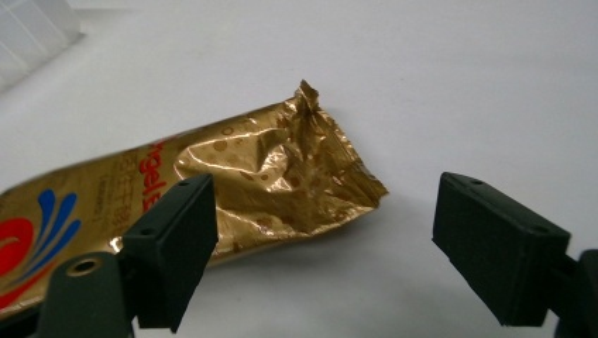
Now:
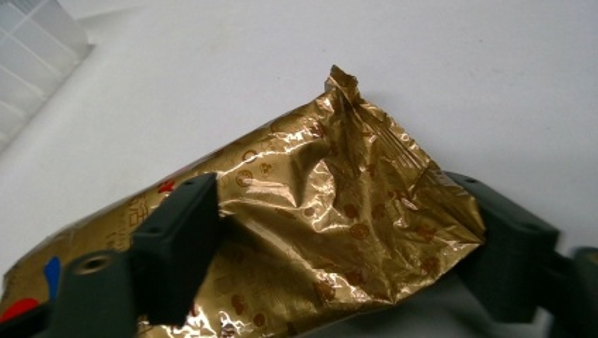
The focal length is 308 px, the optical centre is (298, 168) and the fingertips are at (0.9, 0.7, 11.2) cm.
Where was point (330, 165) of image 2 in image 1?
[286, 149]
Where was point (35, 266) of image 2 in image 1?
[28, 195]
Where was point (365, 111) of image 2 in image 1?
[320, 117]
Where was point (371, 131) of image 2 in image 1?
[322, 132]
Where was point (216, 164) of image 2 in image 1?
[200, 133]
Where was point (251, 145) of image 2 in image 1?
[230, 124]
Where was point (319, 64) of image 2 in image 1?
[287, 78]
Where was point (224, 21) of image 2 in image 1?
[214, 35]
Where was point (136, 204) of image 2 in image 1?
[127, 155]
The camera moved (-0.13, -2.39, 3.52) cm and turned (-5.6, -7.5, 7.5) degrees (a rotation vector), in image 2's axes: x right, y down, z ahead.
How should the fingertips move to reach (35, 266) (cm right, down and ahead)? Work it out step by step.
Match in image 1: (28, 195)
Lens distortion: small
With the camera's turn undone = (28, 195) rotated by (5.6, 7.5, -7.5) degrees = (97, 193)
Disparity in y = 193 − 266 = -73 px
Pixels from centre = 193 − 168 = 25 px
Depth = (focal length × move down − pixels from centre × move ahead) / disparity = (308 × (-2.39) − 25 × 3.52) / (-73) = (-736.12 − 88) / (-73) = -824.12 / (-73) = 11.3 cm
Right of the camera = (x − centre x) × depth / focal length = (35 − 298) × 11.3 / 308 = -9.6 cm
Down from the camera = (y − centre y) × depth / focal length = (266 − 168) × 11.3 / 308 = 3.6 cm
From the fingertips = (right, down, depth) − fingertips = (-9.6, 3.6, 11.3) − (0.9, 0.7, 11.2) = (-10.5, 2.9, 0.1) cm
Would the fingertips close on that exact spot? no
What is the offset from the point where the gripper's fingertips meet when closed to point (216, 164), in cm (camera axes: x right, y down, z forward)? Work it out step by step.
Match in image 1: (200, 133)
Lens distortion: small
With the camera's turn undone = (200, 133) rotated by (5.6, 7.5, -7.5) degrees = (236, 114)
Disparity in y = 114 − 164 = -50 px
Pixels from centre = 114 − 168 = -54 px
Depth = (focal length × move down − pixels from centre × move ahead) / disparity = (308 × (-2.39) − (-54) × 3.52) / (-50) = (-736.12 − (-190.08)) / (-50) = -546.04 / (-50) = 10.9 cm
Right of the camera = (x − centre x) × depth / focal length = (216 − 298) × 10.9 / 308 = -2.9 cm
Down from the camera = (y − centre y) × depth / focal length = (164 − 168) × 10.9 / 308 = -0.1 cm
From the fingertips = (right, down, depth) − fingertips = (-2.9, -0.1, 10.9) − (0.9, 0.7, 11.2) = (-3.8, -0.8, -0.3) cm
Would the fingertips close on that exact spot? maybe
